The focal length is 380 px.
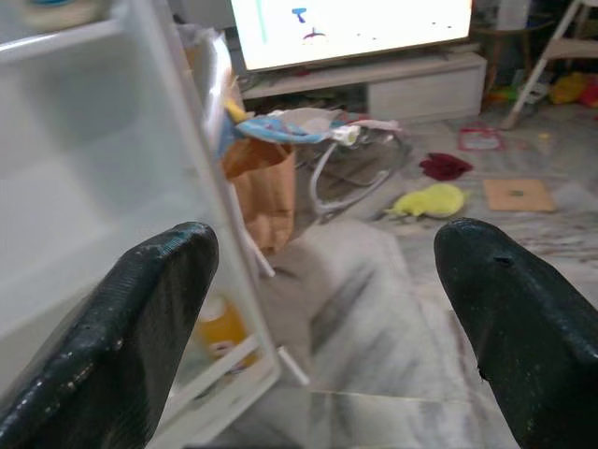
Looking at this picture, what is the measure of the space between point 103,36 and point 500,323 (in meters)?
0.344

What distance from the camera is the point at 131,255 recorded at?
0.240 feet

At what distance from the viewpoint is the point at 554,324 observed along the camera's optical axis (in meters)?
0.061

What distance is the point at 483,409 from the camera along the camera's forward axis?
2.739ft

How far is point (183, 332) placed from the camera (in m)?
0.083

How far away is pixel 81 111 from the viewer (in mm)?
364

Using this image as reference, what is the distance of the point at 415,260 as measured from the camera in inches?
47.80

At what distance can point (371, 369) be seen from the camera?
941mm

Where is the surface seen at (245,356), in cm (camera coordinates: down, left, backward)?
(20.1, 8.5, -57.1)

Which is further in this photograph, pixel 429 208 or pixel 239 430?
pixel 429 208

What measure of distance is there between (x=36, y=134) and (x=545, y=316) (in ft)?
1.365

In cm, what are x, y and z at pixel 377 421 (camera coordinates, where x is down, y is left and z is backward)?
(44.2, -16.6, -84.8)

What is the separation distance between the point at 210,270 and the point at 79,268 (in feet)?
1.236

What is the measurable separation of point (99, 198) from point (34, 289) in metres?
0.111

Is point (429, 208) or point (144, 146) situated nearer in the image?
point (144, 146)

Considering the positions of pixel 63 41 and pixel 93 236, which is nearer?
pixel 63 41

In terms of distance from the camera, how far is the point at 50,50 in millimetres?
286
